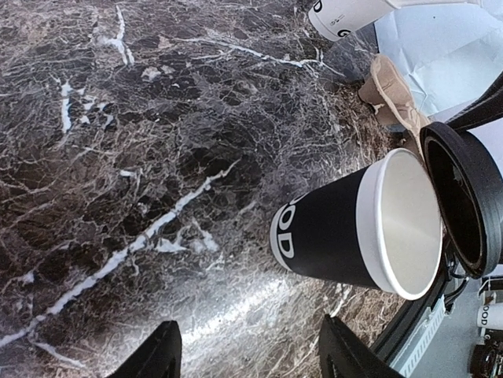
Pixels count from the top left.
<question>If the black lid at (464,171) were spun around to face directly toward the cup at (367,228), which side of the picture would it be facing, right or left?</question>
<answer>left</answer>
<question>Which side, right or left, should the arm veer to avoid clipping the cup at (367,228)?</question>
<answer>left</answer>
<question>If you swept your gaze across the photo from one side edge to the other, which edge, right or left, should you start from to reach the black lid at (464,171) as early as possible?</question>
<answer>right</answer>
